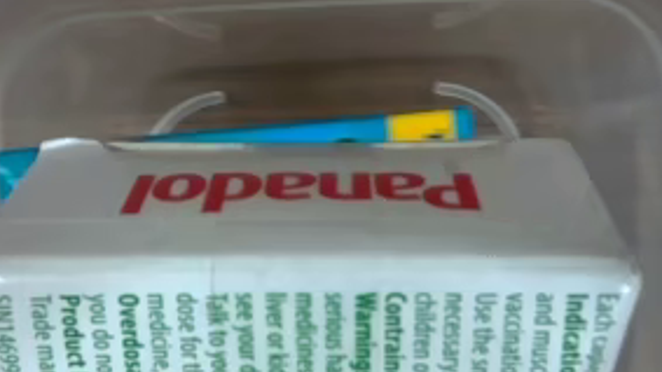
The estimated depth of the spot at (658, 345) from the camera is 8in.
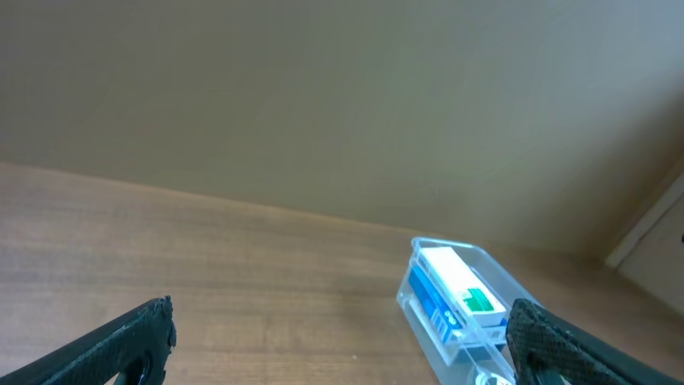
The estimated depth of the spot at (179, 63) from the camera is 20in.
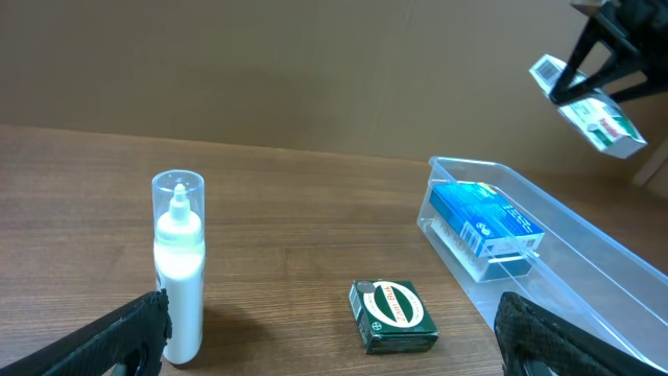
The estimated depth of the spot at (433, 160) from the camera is 17in.
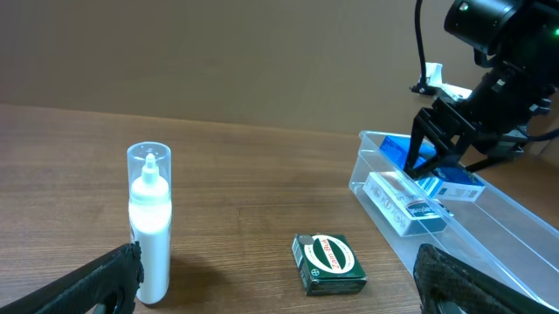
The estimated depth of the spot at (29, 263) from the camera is 10in.
